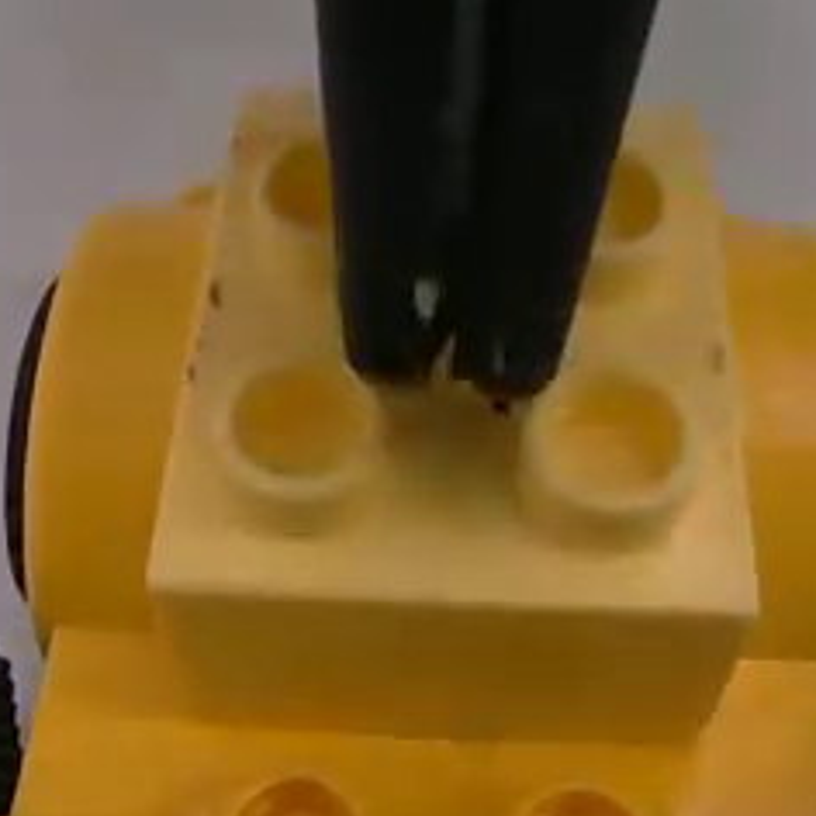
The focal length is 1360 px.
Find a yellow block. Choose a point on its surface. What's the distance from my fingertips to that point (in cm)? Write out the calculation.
Where the fingertips would meet: at (431, 717), depth ≈ 9.5 cm
Yellow block: at (388, 561), depth ≈ 7.1 cm
Forward = object depth − fingertip depth = 7.1 − 9.5 = -2.4 cm
Right of the fingertips ≈ -0.2 cm
Down from the fingertips ≈ -1.7 cm
Distance = √(forward² + right² + down²) = √((-2.4)² + (-0.2)² + (-1.7)²) = 2.9 cm
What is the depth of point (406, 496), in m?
0.073
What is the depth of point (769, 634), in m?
0.086
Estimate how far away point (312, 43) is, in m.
0.157
